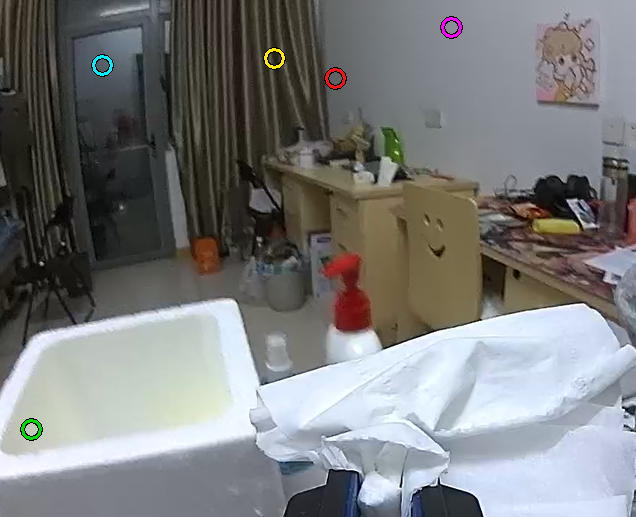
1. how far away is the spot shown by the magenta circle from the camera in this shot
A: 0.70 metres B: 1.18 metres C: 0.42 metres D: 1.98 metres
D
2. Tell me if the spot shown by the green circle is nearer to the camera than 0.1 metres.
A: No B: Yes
A
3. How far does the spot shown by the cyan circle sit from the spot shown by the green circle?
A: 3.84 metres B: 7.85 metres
A
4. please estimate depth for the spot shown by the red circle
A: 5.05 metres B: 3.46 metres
B
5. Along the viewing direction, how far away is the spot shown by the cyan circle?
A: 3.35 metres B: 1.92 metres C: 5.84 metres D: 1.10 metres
A
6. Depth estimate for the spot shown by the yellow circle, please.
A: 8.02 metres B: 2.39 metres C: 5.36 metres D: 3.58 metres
D
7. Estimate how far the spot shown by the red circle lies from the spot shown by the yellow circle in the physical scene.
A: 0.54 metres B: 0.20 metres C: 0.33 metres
A
